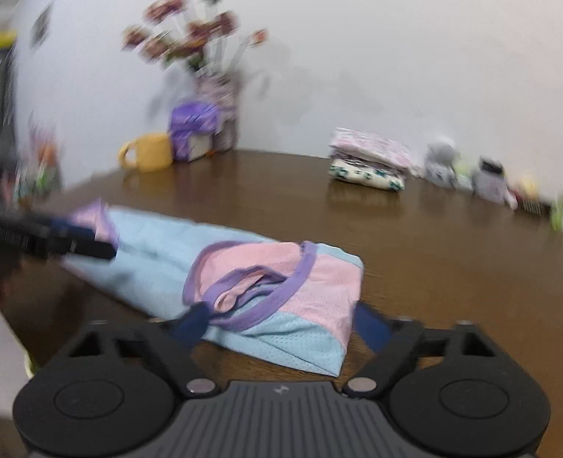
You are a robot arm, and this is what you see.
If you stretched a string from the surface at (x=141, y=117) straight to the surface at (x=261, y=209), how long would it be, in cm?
91.5 cm or so.
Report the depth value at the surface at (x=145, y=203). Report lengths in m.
The depth is 0.415 m.
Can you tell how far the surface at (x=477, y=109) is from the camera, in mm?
The surface at (x=477, y=109) sits about 570 mm away.
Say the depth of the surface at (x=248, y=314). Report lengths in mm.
It's 189 mm away.
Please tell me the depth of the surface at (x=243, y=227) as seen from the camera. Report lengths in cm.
The camera is 34.8 cm from the surface at (x=243, y=227).
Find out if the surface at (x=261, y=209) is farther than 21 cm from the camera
yes
